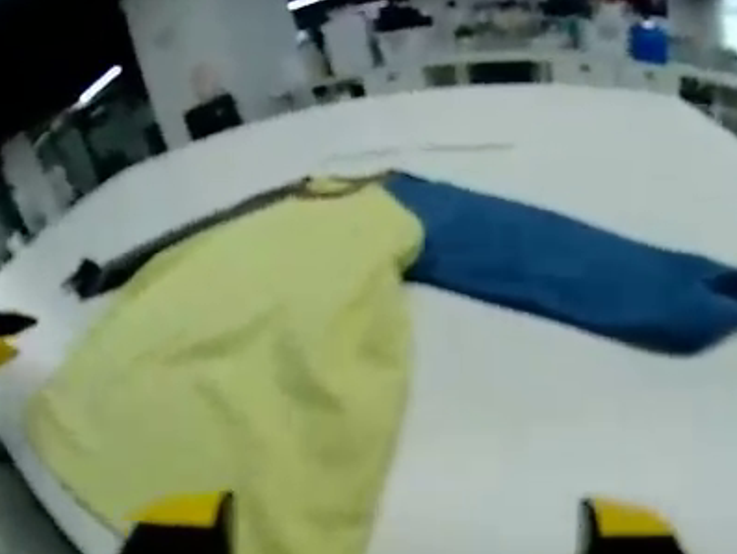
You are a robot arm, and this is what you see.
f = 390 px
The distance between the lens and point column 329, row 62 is 239.6 centimetres.
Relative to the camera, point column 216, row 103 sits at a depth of 249.7 centimetres.
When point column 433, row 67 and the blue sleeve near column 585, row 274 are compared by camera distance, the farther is point column 433, row 67.
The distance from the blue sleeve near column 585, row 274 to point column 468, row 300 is 8.5 centimetres.
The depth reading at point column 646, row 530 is 6.5 centimetres.
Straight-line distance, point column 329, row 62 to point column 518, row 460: 276.5 centimetres.
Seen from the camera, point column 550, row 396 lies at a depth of 17.0 centimetres.
